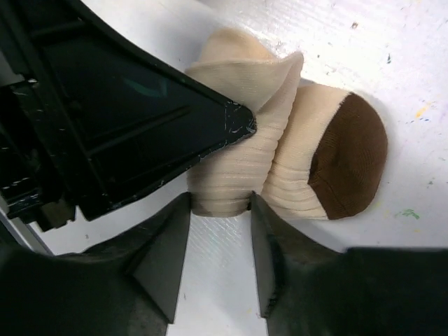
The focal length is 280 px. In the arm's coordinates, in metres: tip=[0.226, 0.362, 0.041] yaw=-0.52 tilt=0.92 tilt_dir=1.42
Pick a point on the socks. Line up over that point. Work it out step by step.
Socks: pixel (245, 161)
Spot straight below the gripper: (219, 200)
Error right in the image ≈ 0.015 m
Error up in the image ≈ 0.021 m
Image right, in the arm's axes = (cos(yaw), sin(yaw)) = (cos(-0.52), sin(-0.52)) = (0.868, -0.497)
Image up, in the arm's axes = (-sin(yaw), cos(yaw)) = (0.497, 0.868)
Move = error right · image right + error up · image up = 0.015 · (0.868, -0.497) + 0.021 · (0.497, 0.868) = (0.023, 0.011) m
Goal = tip + move = (0.226, 0.362) + (0.023, 0.011) = (0.249, 0.373) m
Distance to move = √(0.023² + 0.011²) = 0.025 m
Lined up to begin with (within 0.02 m)? 0.025 ≥ 0.02, so no
